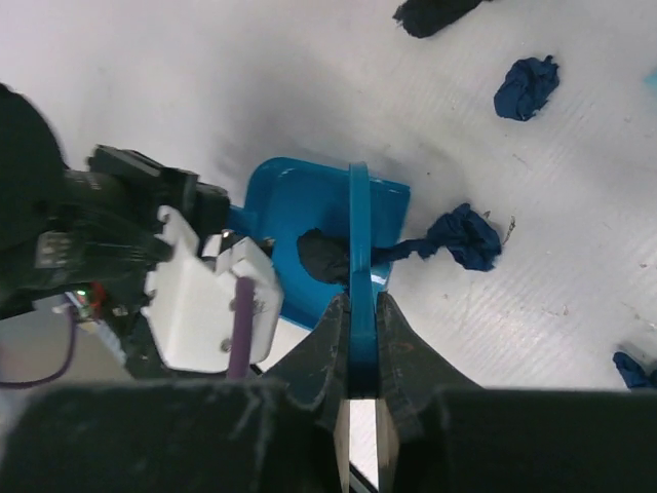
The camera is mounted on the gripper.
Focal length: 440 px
How far is pixel (24, 379) from where the picture was taken? Reply in plain English.
0.708 metres.
What's the depth to pixel (460, 137)? Reply in plain English.
It's about 0.257 metres away.
I want to know how far pixel (256, 270) is from the camera. Reply in plain English.
I'd estimate 0.188 metres.
